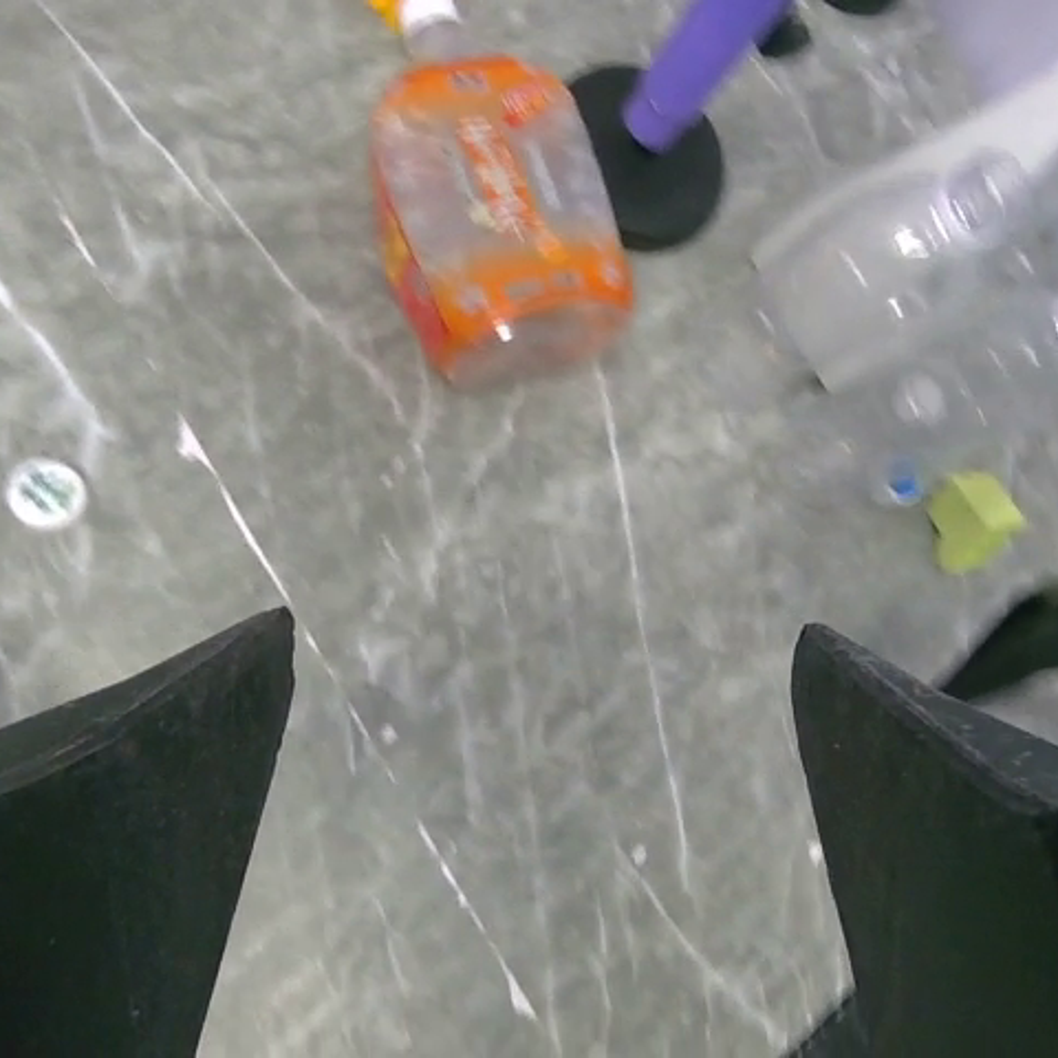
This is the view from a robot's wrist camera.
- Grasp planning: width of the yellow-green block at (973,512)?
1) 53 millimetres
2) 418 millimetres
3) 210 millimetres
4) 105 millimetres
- 1
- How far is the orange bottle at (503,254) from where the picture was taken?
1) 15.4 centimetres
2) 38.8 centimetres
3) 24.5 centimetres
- 2
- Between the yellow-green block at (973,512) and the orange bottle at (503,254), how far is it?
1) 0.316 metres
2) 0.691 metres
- 1
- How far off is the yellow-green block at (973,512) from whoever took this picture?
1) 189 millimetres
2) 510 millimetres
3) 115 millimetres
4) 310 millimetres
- 2
